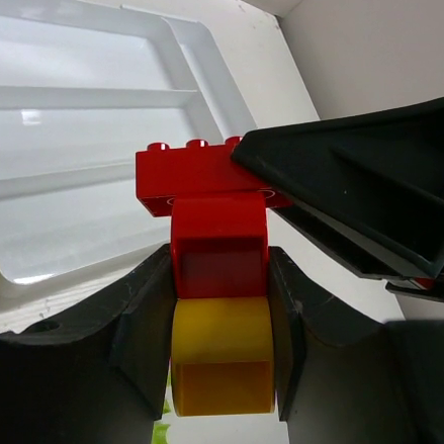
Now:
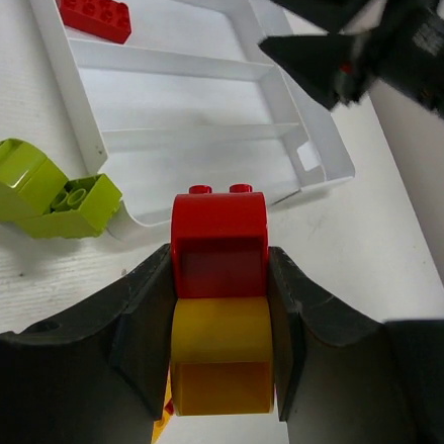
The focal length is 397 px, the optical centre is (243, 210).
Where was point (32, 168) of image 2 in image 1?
out of view
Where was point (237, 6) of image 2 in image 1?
[157, 30]
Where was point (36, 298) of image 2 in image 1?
out of view
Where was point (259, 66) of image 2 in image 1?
[182, 92]
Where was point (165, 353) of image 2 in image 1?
on the gripper
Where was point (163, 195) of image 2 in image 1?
[61, 242]
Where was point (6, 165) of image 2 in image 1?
out of view
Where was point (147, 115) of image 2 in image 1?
[45, 156]
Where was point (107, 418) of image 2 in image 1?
on the gripper
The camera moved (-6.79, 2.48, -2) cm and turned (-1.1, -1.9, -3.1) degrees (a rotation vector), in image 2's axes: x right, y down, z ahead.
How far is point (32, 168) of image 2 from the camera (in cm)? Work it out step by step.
Same point in image 1: out of view, so can't triangulate
Depth by eye ≈ 23.0 cm
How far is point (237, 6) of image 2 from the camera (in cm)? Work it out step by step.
Same point in image 1: (157, 30)
Lens distortion: small
With the camera's turn undone = (157, 30) rotated by (1.1, 1.9, 3.1) degrees = (180, 18)
Parallax in x = 180 − 237 = -57 px
Pixels from centre = 180 − 243 = -63 px
Depth = (focal length × move right − pixels from centre × move ahead) / parallax = (397 × (-6.79) − (-63) × (-2)) / (-57) = (-2695.63 − 126) / (-57) = -2821.63 / (-57) = 49.5 cm
